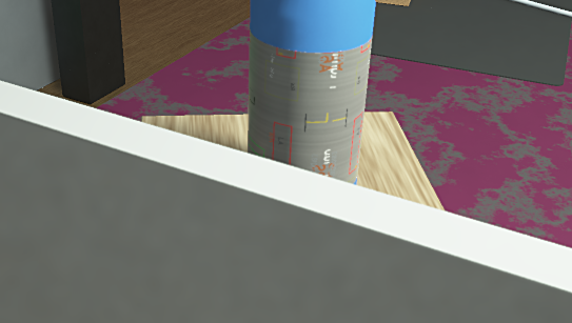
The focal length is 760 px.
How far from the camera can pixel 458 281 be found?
0.712ft

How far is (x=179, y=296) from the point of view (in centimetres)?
27.6

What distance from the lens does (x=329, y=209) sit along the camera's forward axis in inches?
9.08

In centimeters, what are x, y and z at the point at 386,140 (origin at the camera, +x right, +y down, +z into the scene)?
(6.5, -1.4, 49.9)

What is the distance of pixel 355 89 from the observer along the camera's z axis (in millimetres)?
386

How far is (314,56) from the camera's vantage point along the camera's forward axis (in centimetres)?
36.5

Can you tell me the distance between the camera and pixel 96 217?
0.913ft

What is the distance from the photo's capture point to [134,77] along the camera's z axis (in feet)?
8.286

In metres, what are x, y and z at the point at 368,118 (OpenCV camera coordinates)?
(0.057, -0.030, 0.525)

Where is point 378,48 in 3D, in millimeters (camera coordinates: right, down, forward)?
(98, -120, 811)

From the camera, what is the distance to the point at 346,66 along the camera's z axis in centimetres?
37.3

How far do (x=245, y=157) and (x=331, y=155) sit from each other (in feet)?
0.477

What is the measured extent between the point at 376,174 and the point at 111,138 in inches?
9.06

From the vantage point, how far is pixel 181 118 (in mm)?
514
